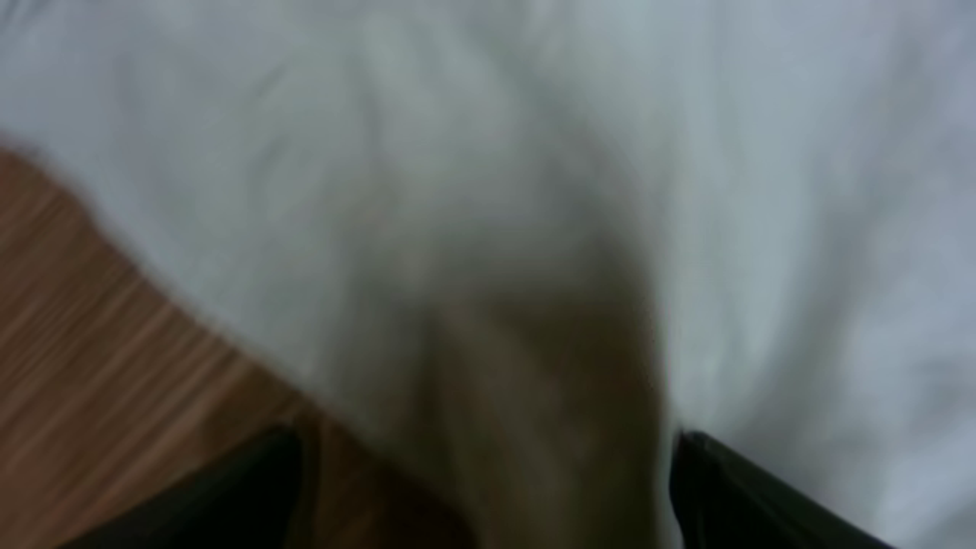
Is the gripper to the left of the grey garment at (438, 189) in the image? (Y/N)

N

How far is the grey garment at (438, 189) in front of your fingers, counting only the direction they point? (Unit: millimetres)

31 mm

